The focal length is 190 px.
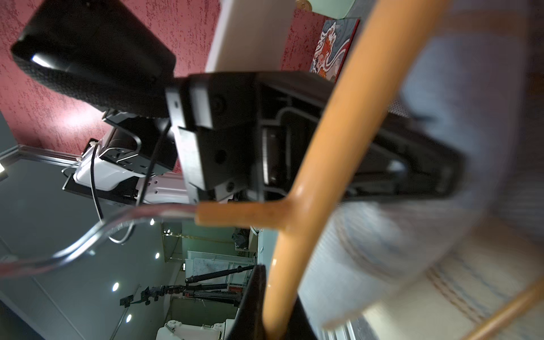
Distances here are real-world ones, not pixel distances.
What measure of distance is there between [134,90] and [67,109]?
75.4cm

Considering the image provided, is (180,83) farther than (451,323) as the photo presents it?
No

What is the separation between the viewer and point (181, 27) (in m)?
0.502

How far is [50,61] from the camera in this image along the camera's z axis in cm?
10.4

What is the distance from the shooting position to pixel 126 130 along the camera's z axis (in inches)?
6.52

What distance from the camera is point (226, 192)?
0.102 m

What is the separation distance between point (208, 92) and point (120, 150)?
170 millimetres

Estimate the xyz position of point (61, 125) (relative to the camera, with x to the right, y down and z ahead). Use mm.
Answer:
(-694, -127, 638)

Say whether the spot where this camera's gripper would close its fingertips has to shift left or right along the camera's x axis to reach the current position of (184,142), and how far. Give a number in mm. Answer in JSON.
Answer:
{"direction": "left", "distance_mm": 39}

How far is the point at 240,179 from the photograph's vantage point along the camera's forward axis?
107mm

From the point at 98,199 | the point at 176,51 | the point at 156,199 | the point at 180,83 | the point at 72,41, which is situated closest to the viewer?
the point at 180,83

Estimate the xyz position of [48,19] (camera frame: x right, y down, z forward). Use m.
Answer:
(-0.107, -0.066, 0.092)

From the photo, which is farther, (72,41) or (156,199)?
(156,199)

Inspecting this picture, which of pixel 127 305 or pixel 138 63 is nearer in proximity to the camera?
pixel 138 63

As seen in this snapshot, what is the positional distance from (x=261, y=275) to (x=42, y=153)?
3.245ft

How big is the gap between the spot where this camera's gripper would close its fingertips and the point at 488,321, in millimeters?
120

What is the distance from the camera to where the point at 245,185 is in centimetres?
11.1

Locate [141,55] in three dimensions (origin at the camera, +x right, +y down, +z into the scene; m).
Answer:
(-0.078, -0.063, 0.117)

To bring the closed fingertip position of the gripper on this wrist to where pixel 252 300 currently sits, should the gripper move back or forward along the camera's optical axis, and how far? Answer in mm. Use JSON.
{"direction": "back", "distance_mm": 25}

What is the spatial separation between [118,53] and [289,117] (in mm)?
107

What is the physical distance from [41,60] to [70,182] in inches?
11.33

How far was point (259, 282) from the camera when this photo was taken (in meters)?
0.080

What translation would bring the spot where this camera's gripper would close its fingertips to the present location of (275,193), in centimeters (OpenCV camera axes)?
(0.3, -3.7, 0.5)

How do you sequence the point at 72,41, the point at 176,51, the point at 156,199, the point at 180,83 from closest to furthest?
the point at 180,83
the point at 72,41
the point at 156,199
the point at 176,51

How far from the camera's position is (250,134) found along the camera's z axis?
0.316ft

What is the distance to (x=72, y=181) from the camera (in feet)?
0.996

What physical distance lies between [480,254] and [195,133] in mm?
165
